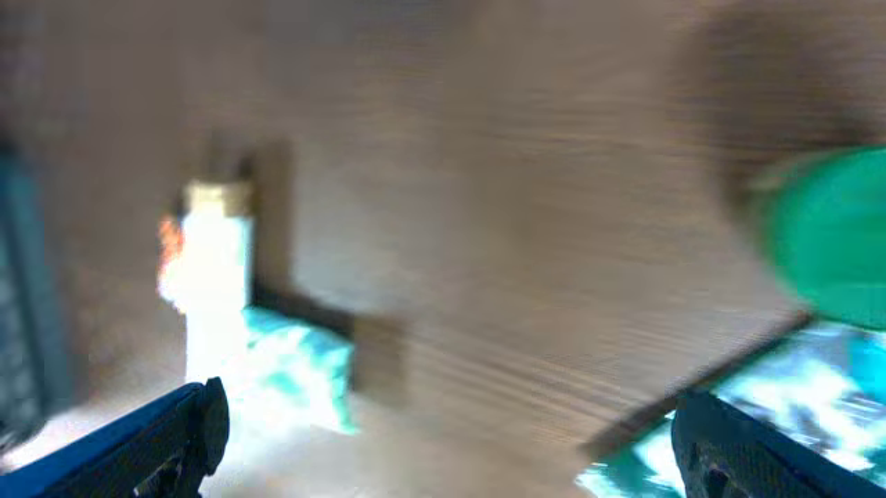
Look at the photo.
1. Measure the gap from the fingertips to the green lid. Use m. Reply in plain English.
The green lid is 0.163 m away.
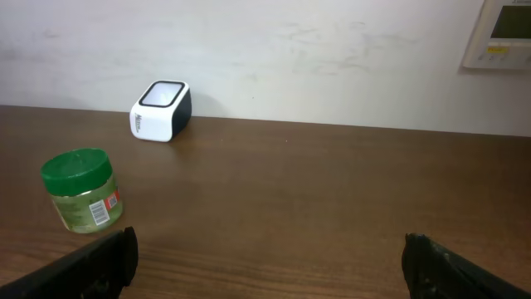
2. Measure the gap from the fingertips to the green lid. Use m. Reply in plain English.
The green lid is 0.280 m away.
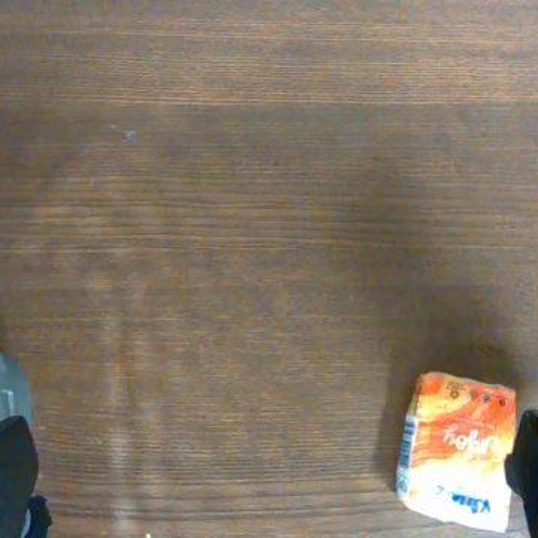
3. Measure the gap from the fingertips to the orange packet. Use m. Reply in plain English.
The orange packet is 0.207 m away.
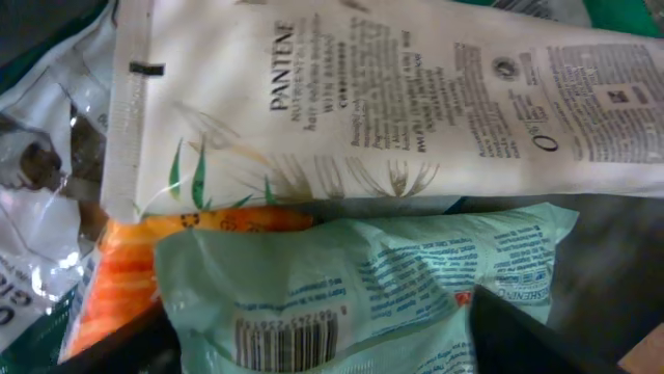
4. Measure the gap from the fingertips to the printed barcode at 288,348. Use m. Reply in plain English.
The printed barcode at 288,348 is 0.023 m away.
